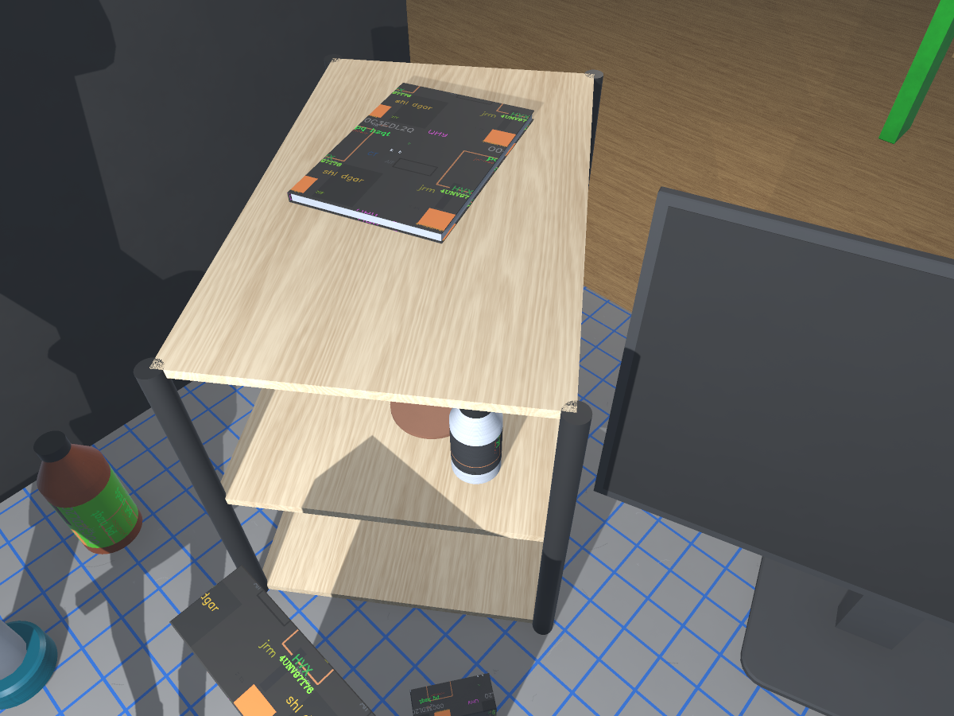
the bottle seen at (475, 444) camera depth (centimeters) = 62
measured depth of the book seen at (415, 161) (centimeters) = 69
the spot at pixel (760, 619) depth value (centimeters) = 76
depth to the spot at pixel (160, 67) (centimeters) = 85
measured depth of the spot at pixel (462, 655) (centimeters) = 74
